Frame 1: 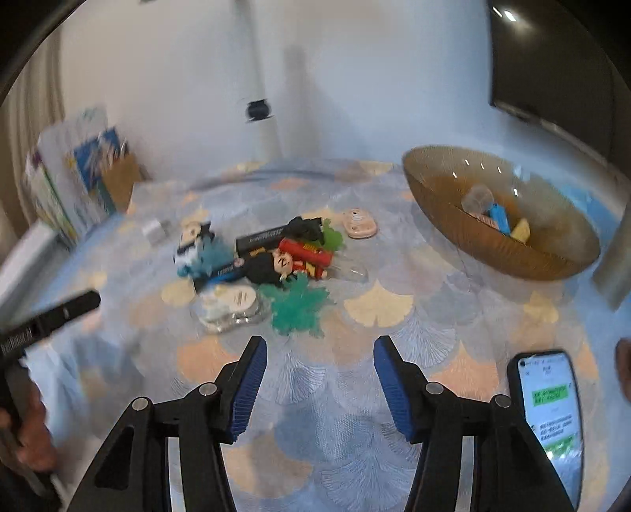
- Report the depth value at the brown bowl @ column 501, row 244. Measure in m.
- 0.14 metres
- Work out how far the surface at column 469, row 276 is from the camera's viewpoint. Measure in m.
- 0.20 metres
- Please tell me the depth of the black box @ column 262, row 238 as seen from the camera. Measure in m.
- 0.25 metres
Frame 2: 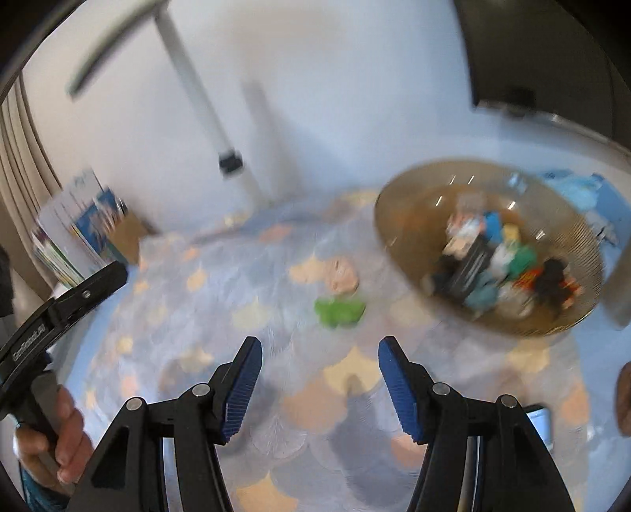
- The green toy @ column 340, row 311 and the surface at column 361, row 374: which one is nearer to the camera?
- the surface at column 361, row 374
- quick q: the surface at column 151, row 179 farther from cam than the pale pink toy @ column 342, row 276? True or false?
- true
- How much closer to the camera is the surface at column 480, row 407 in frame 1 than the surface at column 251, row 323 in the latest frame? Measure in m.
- 0.21 metres
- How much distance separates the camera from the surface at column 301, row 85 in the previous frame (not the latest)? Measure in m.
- 0.31 metres
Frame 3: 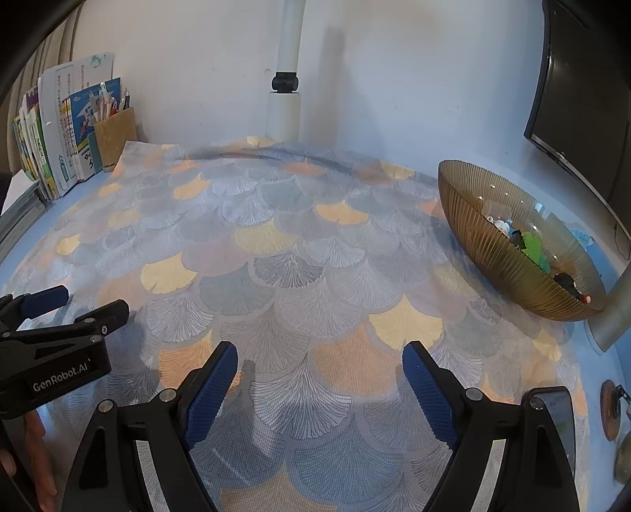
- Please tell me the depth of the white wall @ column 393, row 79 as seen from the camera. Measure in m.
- 0.26 metres
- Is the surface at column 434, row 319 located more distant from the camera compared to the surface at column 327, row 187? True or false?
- false
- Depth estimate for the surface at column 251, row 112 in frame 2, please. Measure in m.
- 0.31 metres
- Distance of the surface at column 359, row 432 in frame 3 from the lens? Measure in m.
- 0.11 metres
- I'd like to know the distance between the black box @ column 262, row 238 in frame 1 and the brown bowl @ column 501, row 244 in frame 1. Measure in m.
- 0.22 metres
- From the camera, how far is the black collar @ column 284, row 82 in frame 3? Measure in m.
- 0.24 metres
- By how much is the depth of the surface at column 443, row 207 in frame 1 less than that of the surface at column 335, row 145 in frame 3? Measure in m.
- 0.19 metres
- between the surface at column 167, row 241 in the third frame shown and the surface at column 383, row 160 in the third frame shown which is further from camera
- the surface at column 383, row 160 in the third frame shown
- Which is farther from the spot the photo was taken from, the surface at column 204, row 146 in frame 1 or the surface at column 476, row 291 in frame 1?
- the surface at column 204, row 146 in frame 1
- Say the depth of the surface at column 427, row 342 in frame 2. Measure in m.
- 0.20 metres
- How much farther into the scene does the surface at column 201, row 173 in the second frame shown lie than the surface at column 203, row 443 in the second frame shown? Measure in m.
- 0.36 metres
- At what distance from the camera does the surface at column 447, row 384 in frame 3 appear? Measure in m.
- 0.08 metres
